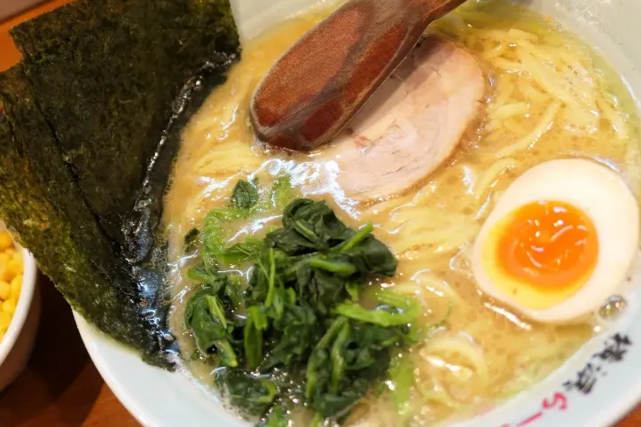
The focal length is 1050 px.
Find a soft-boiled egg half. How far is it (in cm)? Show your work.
Pixel: (558, 240)
Endpoints: (493, 297), (624, 182)
Size in the image = sqrt((624 - 493)^2 + (297 - 182)^2) = 174 px
True size: about 5.2 cm
Depth = focal length * true size / size in the image = 1050 * 5.2 / 174 = 31.4 cm
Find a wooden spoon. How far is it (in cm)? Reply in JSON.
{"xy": [424, 0], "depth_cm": 33.5}
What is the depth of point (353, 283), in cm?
31.5
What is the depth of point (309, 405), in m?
0.302
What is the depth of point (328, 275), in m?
0.312
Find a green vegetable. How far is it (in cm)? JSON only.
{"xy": [297, 311], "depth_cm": 30.6}
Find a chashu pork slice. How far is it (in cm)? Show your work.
Pixel: (410, 120)
Endpoints: (345, 191), (471, 53)
Size in the image = sqrt((471 - 345)^2 + (191 - 53)^2) = 187 px
True size: about 6.4 cm
Depth = focal length * true size / size in the image = 1050 * 6.4 / 187 = 35.9 cm
